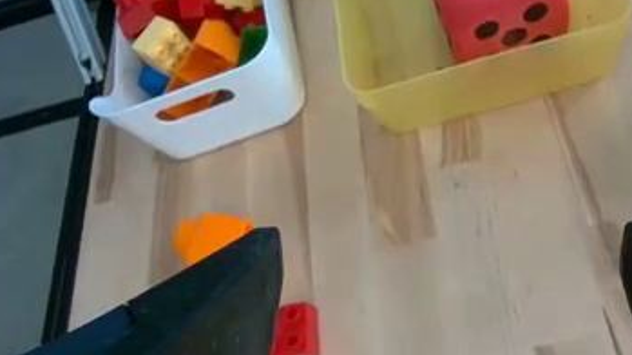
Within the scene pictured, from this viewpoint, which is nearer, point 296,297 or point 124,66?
point 296,297

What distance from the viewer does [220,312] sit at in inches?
3.19

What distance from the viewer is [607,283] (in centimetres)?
32.5

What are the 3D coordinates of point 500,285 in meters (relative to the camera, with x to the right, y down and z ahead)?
(0.112, 0.066, 0.349)

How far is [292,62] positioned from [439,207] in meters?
0.153

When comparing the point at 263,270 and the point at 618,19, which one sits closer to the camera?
the point at 263,270

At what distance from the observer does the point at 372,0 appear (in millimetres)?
488

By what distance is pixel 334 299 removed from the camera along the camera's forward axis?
0.387m

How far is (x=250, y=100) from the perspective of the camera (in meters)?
0.432

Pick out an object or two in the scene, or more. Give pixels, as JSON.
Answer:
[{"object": "yellow tray", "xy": [603, 24]}]

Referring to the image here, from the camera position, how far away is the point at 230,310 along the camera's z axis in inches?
3.32

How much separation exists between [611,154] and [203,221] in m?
0.273

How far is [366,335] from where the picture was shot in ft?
1.207

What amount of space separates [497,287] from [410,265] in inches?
2.25

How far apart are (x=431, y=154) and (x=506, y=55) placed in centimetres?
9.2

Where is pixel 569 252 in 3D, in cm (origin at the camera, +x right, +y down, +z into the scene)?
(15.3, 4.6, 34.1)

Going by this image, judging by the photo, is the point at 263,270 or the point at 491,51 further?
the point at 491,51

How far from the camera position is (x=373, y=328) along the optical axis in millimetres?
368
